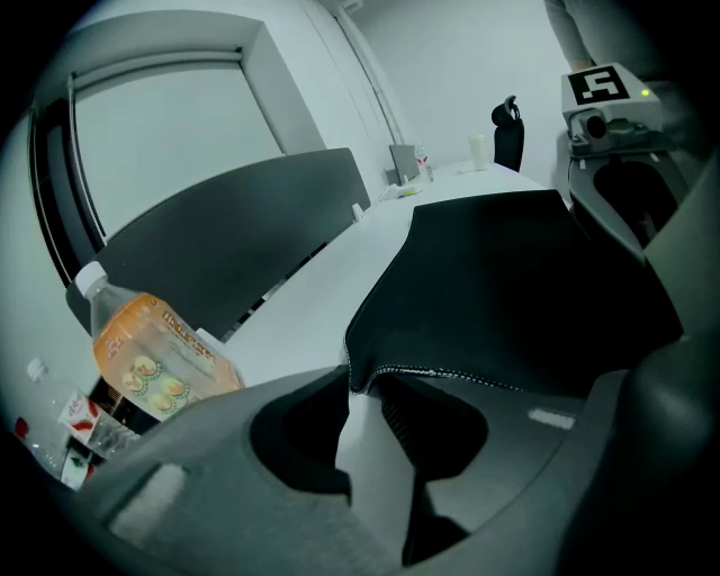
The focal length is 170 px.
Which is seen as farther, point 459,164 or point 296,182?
point 459,164

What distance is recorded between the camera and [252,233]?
11.13 inches

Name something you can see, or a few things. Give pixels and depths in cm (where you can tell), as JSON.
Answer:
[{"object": "bottle", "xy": [152, 350]}, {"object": "desk mat", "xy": [506, 271]}, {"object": "white worktop", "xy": [298, 321], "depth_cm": 23.3}]

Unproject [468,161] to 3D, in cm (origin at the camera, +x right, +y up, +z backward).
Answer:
(95.9, 111.2, -118.7)

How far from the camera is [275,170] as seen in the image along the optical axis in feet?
0.990

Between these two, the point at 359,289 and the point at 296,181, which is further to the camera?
the point at 296,181

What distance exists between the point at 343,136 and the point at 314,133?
19.3cm

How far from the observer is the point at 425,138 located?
4.159 feet

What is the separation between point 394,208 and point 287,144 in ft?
1.720

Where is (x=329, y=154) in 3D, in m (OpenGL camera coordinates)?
(-0.099, 0.386, -0.429)

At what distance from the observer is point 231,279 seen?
0.255m

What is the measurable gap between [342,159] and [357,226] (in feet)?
0.782

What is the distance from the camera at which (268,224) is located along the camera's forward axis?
307mm

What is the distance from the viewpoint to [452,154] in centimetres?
127.9

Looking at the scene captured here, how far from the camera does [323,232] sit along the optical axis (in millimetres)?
440

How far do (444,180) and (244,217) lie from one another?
0.824 m

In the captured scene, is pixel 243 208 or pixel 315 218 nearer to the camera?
pixel 243 208

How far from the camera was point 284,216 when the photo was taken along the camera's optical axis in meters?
0.337
